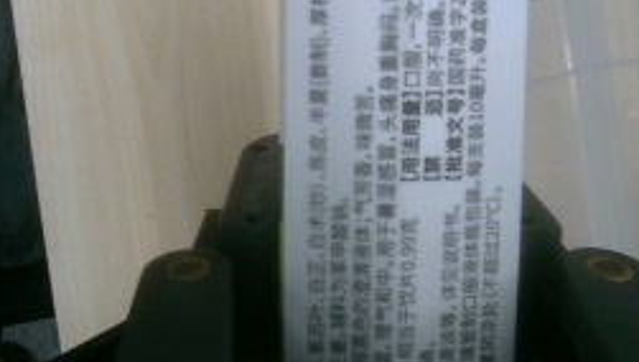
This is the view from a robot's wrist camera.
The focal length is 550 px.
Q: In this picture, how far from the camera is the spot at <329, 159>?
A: It's 70mm away.
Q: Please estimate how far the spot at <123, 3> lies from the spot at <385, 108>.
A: It comes to 218mm.
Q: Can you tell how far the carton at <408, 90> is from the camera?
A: Maybe 69mm.
